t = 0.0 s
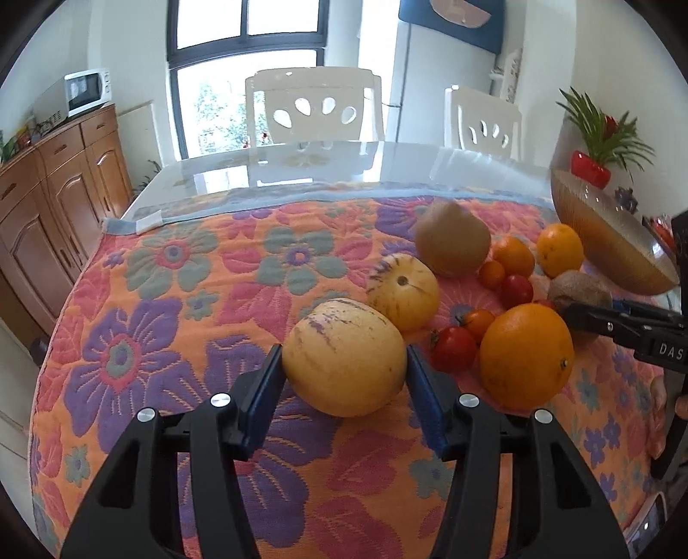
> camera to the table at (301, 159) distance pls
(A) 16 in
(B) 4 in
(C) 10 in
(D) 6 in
A
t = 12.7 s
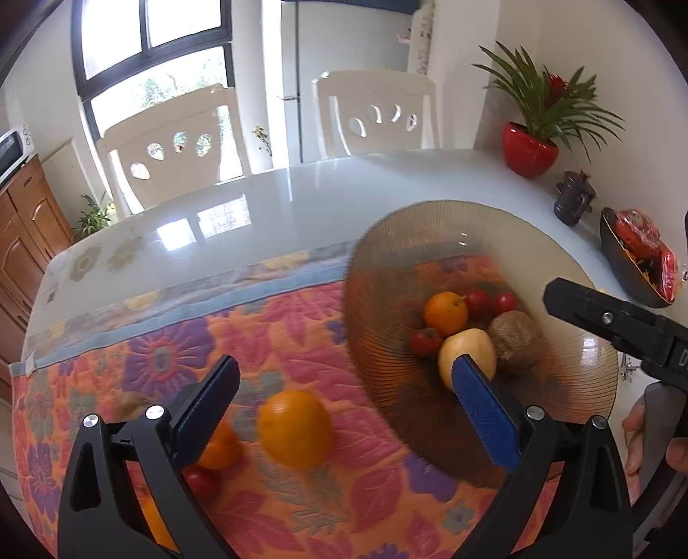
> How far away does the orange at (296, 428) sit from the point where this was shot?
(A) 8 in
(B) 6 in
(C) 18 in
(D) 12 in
B
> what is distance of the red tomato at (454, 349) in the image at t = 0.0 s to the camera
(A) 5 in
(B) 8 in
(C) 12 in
A
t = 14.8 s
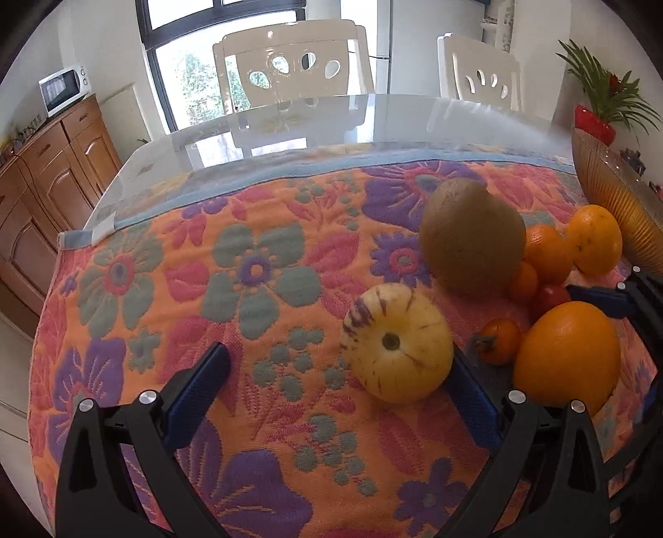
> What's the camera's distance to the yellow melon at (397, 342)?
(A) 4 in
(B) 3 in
B
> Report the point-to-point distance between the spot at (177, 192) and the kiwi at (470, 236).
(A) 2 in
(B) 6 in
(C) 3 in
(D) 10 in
D
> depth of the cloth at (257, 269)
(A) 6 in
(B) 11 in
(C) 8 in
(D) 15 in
A
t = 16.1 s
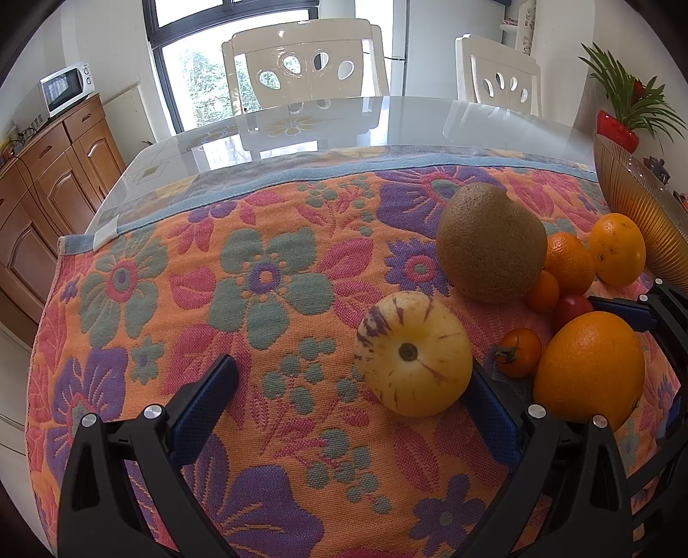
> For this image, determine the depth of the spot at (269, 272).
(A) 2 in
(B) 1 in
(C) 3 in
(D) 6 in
D
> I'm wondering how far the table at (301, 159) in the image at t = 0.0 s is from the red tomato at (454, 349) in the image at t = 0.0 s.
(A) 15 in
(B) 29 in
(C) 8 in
A
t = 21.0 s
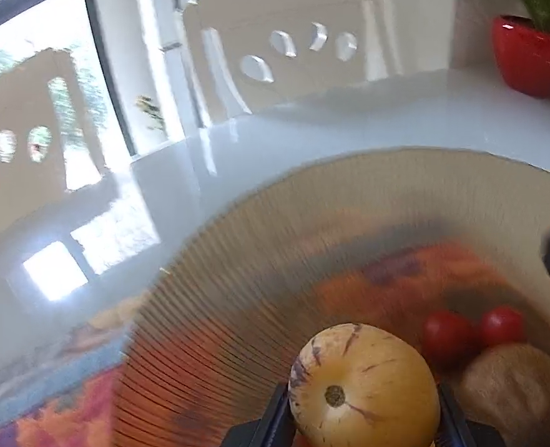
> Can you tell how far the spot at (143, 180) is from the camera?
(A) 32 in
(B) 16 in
B
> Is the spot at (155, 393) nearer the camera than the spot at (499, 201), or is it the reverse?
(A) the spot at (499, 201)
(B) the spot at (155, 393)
B
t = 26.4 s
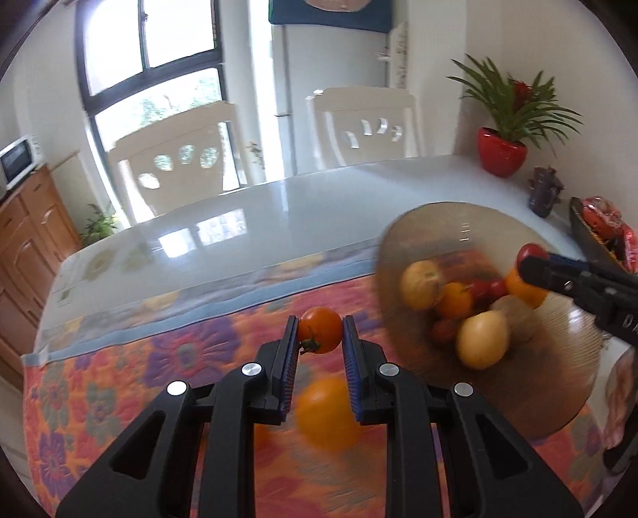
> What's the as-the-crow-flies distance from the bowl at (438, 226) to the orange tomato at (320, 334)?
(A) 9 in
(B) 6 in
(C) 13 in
A
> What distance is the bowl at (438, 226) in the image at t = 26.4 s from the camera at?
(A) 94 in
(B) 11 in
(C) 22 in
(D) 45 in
B
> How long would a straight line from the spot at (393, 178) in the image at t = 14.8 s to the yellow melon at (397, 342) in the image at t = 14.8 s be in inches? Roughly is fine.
6 in.
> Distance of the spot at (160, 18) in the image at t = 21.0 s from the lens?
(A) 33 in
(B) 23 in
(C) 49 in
A
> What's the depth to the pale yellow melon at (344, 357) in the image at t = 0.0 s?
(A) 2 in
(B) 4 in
B
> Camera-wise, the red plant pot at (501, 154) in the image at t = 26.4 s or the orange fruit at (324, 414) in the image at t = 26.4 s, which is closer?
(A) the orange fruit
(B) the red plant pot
A
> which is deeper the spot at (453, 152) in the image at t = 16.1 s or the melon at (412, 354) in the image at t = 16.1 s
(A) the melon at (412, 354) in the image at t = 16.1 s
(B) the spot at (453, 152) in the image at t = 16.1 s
B
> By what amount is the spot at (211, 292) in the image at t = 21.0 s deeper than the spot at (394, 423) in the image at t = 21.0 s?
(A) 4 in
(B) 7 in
A
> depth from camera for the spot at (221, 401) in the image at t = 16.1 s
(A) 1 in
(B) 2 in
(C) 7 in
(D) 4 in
D
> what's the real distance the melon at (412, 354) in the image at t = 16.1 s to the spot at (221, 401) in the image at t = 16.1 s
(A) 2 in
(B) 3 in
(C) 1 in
B
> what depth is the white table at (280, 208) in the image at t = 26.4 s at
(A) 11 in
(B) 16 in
B
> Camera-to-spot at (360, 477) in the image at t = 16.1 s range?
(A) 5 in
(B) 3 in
B
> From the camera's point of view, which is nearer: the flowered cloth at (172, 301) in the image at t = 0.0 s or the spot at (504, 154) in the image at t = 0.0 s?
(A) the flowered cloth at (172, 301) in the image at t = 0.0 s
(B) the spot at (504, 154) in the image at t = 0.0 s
A
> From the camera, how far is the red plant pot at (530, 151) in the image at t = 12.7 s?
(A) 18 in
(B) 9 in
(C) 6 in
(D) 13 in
A
